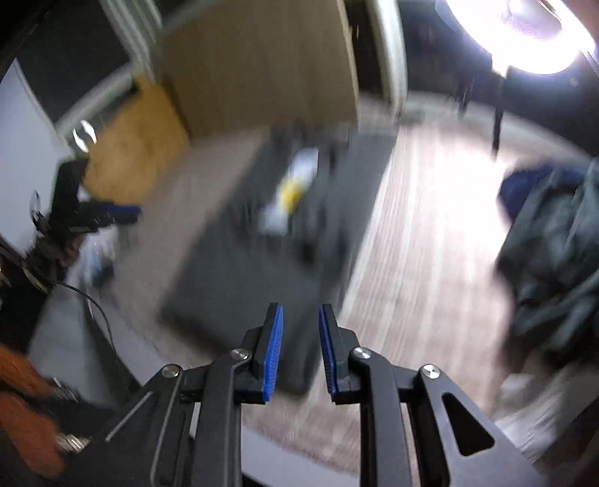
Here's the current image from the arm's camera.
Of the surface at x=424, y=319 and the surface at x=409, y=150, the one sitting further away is the surface at x=409, y=150.
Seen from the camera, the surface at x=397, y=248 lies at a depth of 276 millimetres.
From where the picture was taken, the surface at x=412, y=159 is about 344 millimetres away.
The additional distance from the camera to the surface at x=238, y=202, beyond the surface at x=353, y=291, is 142 millimetres.
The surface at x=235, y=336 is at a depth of 278 millimetres.
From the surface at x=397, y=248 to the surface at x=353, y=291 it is 80 millimetres.
